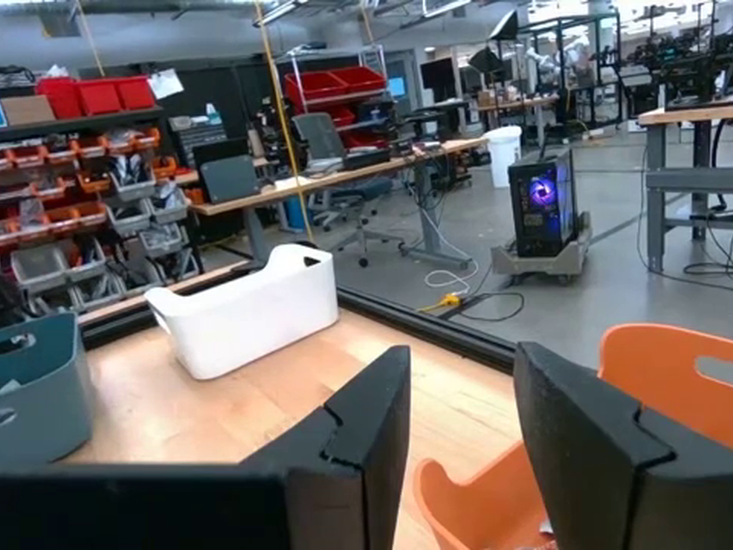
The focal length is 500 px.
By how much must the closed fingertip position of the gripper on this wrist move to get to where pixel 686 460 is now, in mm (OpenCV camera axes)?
(17, 2, -53)

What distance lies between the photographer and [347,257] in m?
3.927

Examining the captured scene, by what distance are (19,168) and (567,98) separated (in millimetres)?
4555

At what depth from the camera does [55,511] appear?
37mm

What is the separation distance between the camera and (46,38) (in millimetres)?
4503

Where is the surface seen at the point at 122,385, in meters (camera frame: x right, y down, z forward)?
(-0.268, 0.123, 0.573)

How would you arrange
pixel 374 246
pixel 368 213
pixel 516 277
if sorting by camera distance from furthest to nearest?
pixel 368 213, pixel 374 246, pixel 516 277

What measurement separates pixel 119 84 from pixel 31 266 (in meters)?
0.969

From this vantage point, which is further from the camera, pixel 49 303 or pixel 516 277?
pixel 516 277

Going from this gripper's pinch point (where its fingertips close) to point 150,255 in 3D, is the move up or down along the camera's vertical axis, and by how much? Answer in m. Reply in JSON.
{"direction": "up", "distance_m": 0.119}

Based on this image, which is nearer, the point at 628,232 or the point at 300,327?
the point at 300,327

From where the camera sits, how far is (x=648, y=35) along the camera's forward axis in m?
4.366

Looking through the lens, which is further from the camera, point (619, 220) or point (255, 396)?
point (619, 220)

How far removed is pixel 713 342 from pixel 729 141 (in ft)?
10.501

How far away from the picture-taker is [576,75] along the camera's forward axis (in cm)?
478.2

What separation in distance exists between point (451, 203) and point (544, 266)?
2.323 metres

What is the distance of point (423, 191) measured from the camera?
319.7 centimetres

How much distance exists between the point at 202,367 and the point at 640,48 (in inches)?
206.74

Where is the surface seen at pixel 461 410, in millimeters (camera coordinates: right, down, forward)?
(78, 110, 394)

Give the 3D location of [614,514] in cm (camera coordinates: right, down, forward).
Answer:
(3.2, 3.1, 6.0)

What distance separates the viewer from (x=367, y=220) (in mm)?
4559

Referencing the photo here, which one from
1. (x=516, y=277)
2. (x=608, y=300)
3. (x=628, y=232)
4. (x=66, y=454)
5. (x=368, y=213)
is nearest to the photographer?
(x=66, y=454)

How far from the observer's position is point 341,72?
4.984m

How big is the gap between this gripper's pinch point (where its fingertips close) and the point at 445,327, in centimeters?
40.9

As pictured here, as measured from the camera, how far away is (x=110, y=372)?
0.618 m

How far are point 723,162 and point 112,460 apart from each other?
329.5cm

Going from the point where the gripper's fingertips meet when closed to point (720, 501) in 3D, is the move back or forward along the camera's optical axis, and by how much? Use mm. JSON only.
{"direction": "back", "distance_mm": 66}
